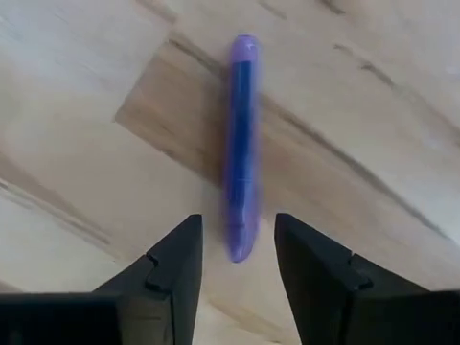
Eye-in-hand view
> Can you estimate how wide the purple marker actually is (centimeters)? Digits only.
1.1
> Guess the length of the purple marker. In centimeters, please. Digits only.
9.2
